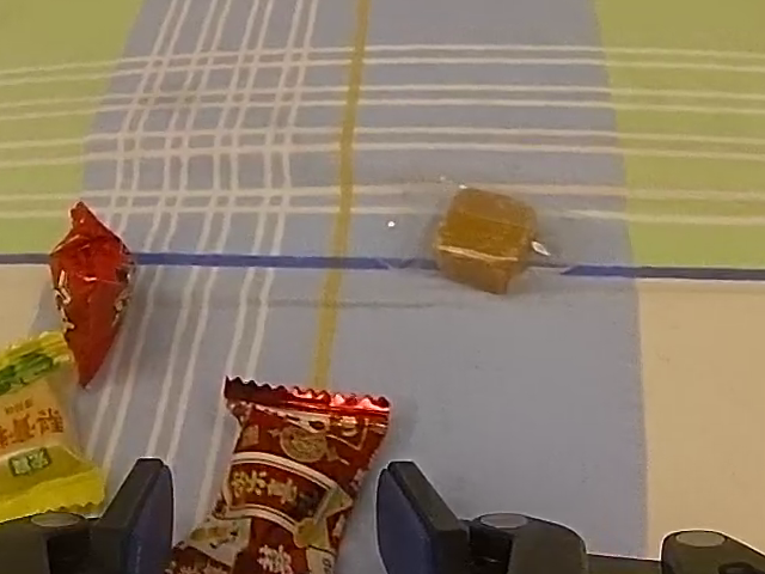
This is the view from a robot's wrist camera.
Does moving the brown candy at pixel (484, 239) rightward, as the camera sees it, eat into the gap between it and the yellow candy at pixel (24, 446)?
No.

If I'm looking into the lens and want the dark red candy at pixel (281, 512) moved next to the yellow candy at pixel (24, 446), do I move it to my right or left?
Right.

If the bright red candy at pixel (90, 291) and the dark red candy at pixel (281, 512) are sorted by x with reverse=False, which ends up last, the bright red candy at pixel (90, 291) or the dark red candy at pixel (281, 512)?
The dark red candy.

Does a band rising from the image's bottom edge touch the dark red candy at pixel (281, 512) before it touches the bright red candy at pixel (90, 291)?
Yes.

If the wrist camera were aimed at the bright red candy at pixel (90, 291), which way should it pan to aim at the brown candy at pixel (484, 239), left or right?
Right.

